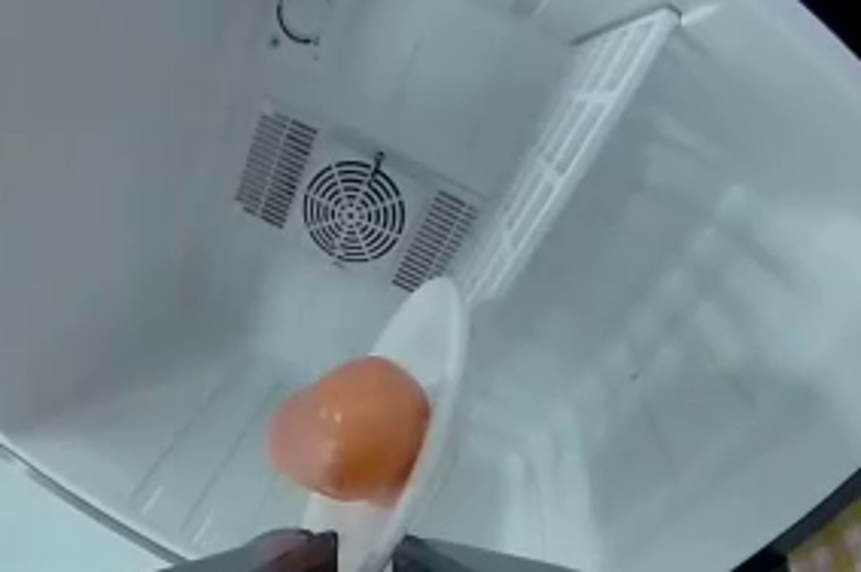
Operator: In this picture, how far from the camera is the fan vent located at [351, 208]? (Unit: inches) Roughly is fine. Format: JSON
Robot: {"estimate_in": 13}
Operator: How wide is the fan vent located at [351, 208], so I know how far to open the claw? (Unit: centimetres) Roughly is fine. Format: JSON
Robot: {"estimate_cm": 8}
